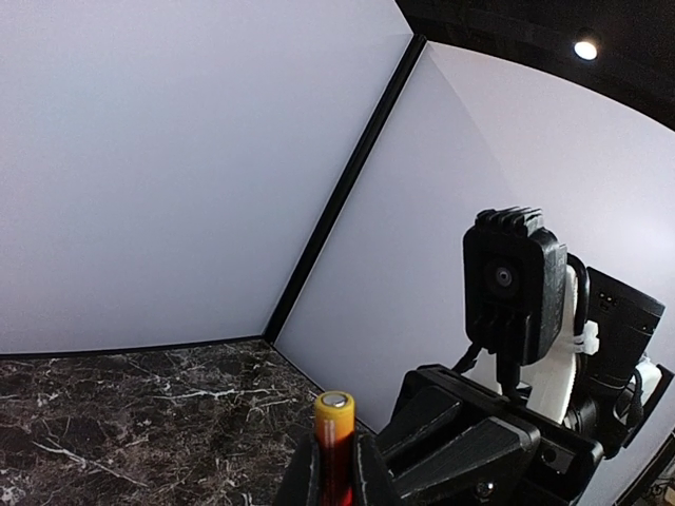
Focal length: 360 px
**move needed by the fingertips to reach the battery, gripper frame
I need it in mm. Reply in plain English.**
1 millimetre to the left, 17 millimetres up and 1 millimetre forward, gripper frame.

